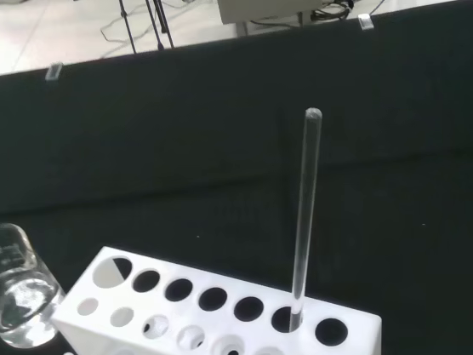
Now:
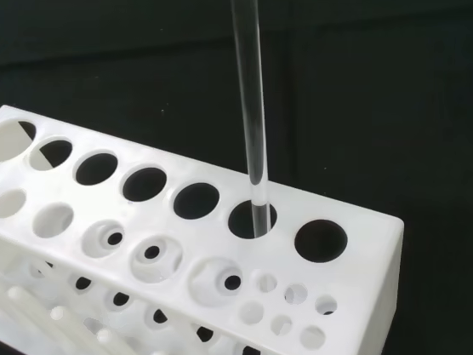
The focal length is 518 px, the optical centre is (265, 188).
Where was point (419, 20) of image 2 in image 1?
[382, 163]
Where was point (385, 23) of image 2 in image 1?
[358, 165]
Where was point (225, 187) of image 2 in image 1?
[266, 299]
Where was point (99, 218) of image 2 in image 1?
[186, 324]
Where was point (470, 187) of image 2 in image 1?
[427, 288]
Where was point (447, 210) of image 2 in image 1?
[412, 305]
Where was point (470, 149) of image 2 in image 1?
[424, 259]
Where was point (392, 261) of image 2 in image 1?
[376, 343]
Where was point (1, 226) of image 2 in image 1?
[118, 332]
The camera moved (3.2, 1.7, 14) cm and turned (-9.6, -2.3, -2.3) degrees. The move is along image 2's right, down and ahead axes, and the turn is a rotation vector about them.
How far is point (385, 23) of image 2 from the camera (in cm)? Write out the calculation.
Same point in image 1: (358, 165)
Lens distortion: small
Without the rotation = (358, 165) rotated by (9.6, 2.3, 2.3) degrees = (385, 80)
Parallax in y = 80 − 23 = 57 px
Pixels from centre = 80 − 188 = -108 px
Depth = (focal length × move down − pixels from centre × move ahead) / parallax = (518 × 1.7 − (-108) × 14) / 57 = (880.6 − (-1512)) / 57 = 2392.6 / 57 = 42.0 cm
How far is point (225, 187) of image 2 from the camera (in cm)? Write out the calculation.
Same point in image 1: (266, 299)
Lens distortion: small
Without the rotation = (266, 299) rotated by (9.6, 2.3, 2.3) degrees = (284, 211)
Parallax in x = 284 − 225 = 59 px
Pixels from centre = 284 − 265 = 19 px
Depth = (focal length × move right − pixels from centre × move ahead) / parallax = (518 × 3.2 − 19 × 14) / 59 = (1657.6 − 266) / 59 = 1391.6 / 59 = 23.6 cm
